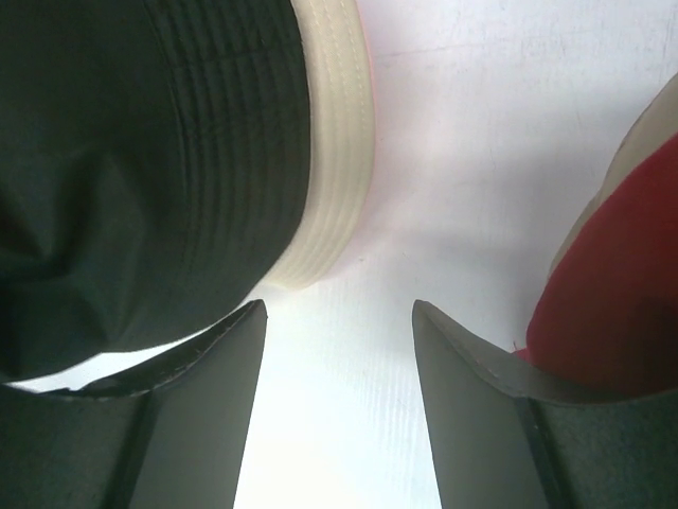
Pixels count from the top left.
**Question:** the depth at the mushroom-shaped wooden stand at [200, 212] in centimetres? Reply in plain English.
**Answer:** There isn't a mushroom-shaped wooden stand in this view.

